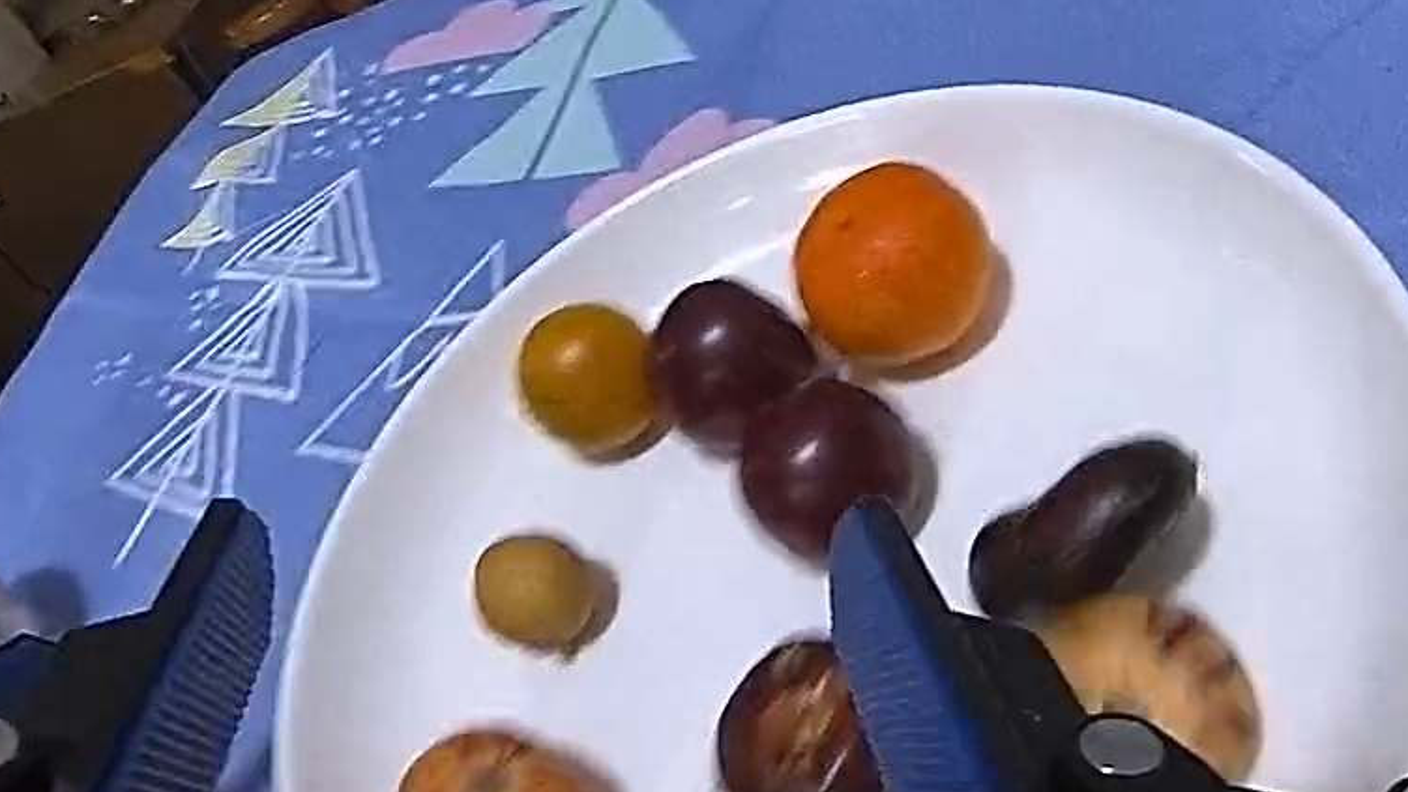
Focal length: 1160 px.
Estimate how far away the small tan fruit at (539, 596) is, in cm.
26.1
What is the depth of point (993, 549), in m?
0.19
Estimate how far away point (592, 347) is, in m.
0.28
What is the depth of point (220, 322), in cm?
47.5
